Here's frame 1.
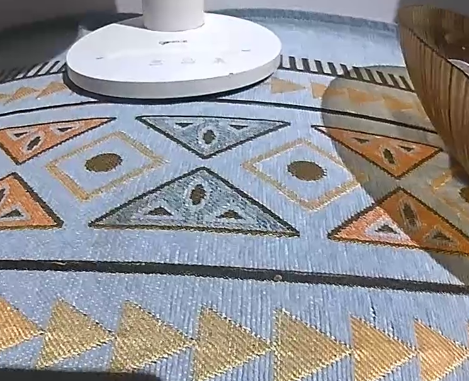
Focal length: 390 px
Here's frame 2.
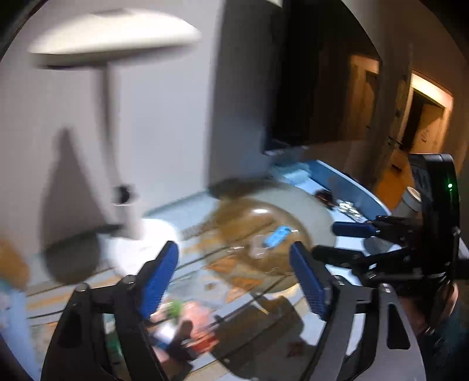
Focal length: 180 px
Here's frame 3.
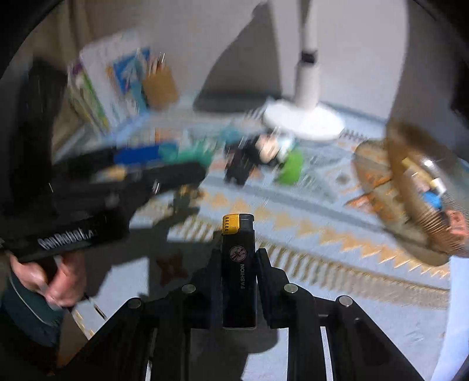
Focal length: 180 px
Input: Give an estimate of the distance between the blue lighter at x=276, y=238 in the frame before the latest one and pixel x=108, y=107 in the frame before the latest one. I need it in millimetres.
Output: 407 mm.
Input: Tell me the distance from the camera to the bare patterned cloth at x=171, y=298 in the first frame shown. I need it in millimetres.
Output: 131 mm.
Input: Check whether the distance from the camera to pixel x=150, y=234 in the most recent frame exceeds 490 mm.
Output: No.
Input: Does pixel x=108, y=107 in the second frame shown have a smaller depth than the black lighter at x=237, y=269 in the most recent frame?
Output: No.
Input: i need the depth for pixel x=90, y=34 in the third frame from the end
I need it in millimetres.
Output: 294 mm.
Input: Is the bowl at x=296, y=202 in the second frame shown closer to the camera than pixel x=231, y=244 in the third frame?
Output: No.
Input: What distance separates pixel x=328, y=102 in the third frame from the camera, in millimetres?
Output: 328 mm.
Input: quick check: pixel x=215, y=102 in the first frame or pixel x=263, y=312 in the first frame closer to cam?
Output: Pixel x=263, y=312 in the first frame.
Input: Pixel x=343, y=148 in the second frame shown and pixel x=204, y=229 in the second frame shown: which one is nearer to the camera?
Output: Pixel x=204, y=229 in the second frame shown.
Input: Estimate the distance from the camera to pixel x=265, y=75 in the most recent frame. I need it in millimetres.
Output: 345 mm.
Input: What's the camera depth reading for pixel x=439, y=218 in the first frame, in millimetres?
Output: 175 mm.
